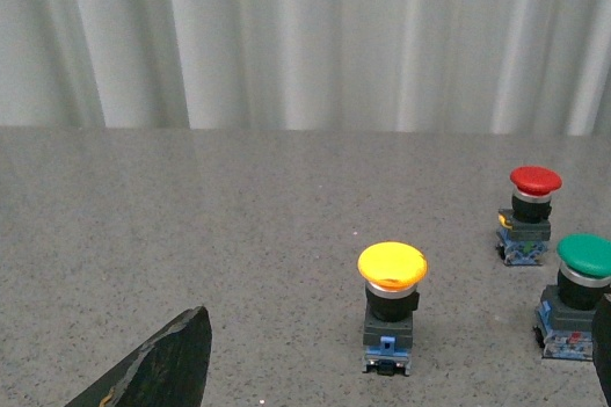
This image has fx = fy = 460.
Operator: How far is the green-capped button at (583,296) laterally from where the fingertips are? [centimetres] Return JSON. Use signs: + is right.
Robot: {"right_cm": 13}
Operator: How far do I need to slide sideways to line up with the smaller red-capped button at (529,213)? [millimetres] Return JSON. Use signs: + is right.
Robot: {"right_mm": 132}
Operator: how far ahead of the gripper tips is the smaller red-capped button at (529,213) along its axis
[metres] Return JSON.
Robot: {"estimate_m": 0.24}
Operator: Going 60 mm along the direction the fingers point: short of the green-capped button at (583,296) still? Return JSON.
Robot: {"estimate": true}
